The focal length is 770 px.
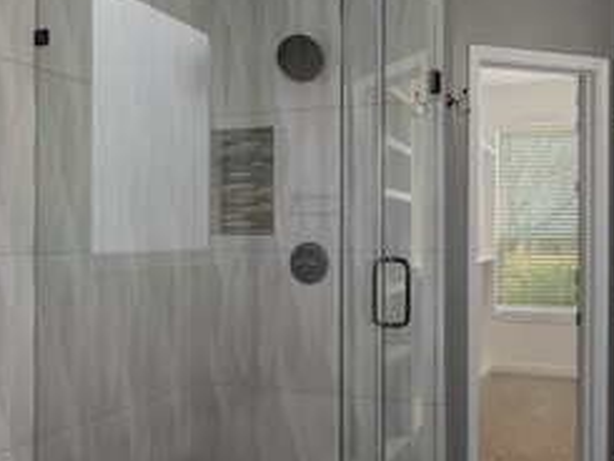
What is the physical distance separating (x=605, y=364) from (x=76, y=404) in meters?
2.27

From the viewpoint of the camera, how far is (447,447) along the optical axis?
10.4 feet

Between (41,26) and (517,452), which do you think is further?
(517,452)

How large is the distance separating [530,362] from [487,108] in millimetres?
2206

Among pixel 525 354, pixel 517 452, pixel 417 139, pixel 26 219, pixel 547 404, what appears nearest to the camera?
pixel 26 219

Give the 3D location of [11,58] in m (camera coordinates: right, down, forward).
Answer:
(-0.86, -0.50, 2.24)

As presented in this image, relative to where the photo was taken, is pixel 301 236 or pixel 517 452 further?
pixel 517 452

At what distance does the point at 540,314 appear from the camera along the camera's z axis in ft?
21.7

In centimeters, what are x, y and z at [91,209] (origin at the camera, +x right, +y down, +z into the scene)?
(-67, -7, 238)

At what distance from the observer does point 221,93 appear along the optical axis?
2373 millimetres

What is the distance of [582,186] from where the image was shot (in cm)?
346

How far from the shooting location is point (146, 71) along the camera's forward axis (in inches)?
94.8

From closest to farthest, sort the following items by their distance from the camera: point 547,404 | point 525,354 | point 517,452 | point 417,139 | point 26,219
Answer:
point 26,219
point 417,139
point 517,452
point 547,404
point 525,354

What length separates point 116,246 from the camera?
2.41 meters

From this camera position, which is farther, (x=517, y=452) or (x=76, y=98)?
(x=517, y=452)

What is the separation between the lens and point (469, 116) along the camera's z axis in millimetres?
3219

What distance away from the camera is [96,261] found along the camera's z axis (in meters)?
2.40

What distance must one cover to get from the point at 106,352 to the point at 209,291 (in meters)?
0.38

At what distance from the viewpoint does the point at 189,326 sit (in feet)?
8.01

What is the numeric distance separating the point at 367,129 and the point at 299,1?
0.43 metres

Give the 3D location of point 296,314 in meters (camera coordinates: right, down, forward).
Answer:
(-0.03, 0.25, 2.33)

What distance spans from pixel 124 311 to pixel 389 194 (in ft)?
3.07

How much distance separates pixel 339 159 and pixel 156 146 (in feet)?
1.89
